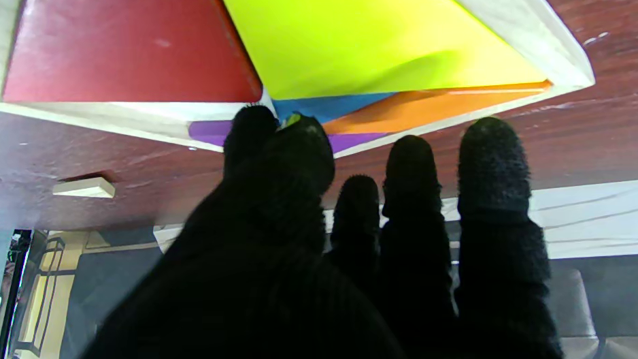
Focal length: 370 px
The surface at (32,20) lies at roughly 9.5 centimeters from the camera.
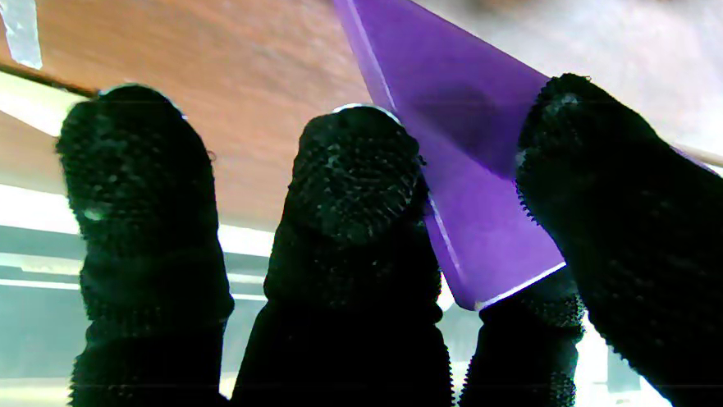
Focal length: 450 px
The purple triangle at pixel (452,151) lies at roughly 9.8 centimeters from the camera.
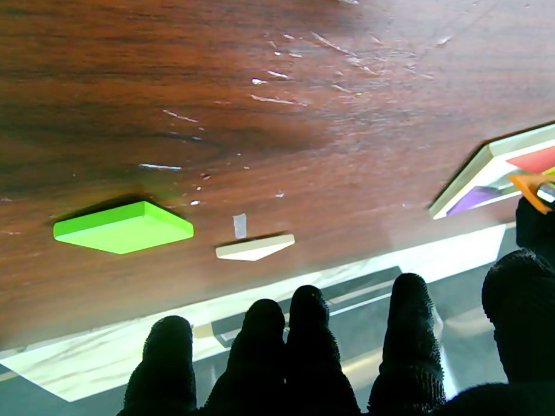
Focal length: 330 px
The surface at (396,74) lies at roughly 12.7 centimeters from the camera.
